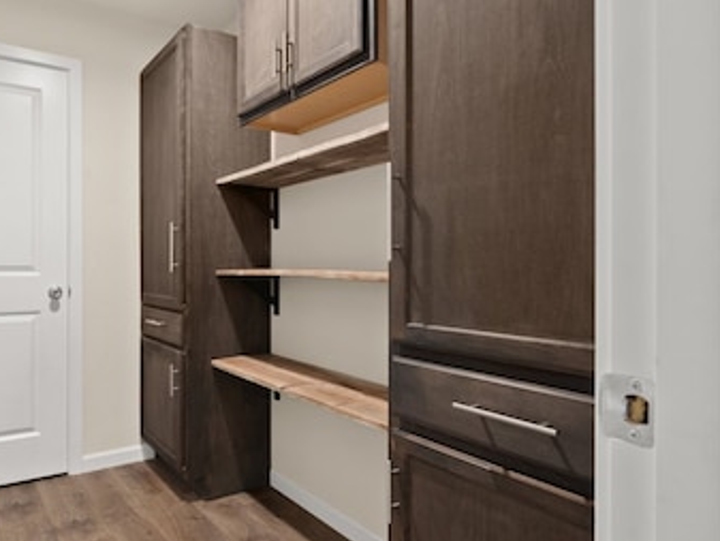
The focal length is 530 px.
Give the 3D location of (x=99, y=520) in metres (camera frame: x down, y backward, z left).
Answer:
(1.07, -2.03, 1.11)

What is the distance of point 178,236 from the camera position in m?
2.29

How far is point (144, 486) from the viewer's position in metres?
2.40

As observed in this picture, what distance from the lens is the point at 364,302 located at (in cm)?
207

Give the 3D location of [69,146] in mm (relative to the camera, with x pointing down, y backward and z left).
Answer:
(-638, -2437, 1493)

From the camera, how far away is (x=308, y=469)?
7.60 ft

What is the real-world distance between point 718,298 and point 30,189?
8.78 ft

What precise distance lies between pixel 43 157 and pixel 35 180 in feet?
0.42

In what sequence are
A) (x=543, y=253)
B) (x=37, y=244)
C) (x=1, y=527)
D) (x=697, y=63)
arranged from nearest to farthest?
(x=697, y=63)
(x=543, y=253)
(x=1, y=527)
(x=37, y=244)

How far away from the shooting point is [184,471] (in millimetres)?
2255

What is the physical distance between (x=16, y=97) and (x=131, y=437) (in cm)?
186

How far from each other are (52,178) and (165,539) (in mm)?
1774

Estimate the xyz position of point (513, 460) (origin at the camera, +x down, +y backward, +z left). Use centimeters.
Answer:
(35, -104, -26)

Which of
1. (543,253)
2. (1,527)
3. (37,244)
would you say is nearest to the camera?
(543,253)

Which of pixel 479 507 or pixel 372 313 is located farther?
pixel 372 313

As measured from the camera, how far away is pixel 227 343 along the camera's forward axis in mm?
2413

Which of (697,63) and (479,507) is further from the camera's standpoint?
(479,507)

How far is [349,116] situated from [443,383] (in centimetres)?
128

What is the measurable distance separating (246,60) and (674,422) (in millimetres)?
1862

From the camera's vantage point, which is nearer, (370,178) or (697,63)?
(697,63)

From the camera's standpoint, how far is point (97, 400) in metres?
2.56

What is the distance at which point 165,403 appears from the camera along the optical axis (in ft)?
7.94

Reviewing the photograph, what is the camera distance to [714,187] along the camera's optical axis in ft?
1.59
